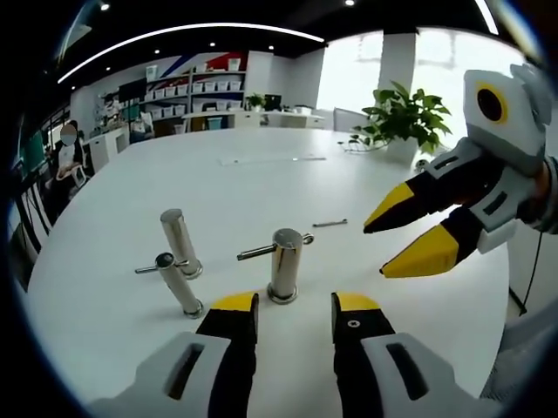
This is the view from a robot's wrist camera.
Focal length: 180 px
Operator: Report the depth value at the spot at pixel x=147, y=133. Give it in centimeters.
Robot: 263.1 centimeters.
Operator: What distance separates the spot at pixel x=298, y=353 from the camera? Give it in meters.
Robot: 0.106 meters.
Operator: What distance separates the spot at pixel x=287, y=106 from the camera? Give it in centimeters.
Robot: 361.9 centimeters.
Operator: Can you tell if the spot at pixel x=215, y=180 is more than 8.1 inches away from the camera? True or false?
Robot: True.
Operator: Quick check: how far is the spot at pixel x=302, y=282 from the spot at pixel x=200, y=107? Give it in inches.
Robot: 204.7 inches.
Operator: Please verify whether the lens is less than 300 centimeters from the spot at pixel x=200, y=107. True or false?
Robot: False.
